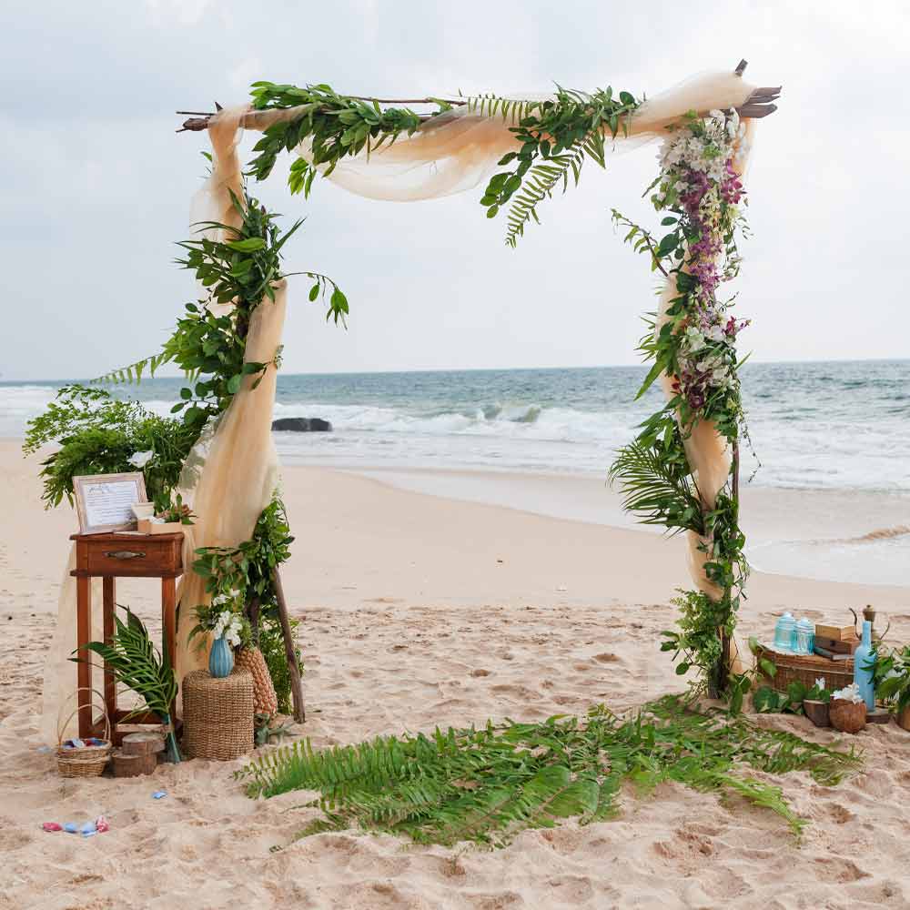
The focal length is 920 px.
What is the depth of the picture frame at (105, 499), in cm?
403.1
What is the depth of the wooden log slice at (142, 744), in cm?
391.0
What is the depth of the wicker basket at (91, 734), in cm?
384.8
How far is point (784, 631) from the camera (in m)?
4.570
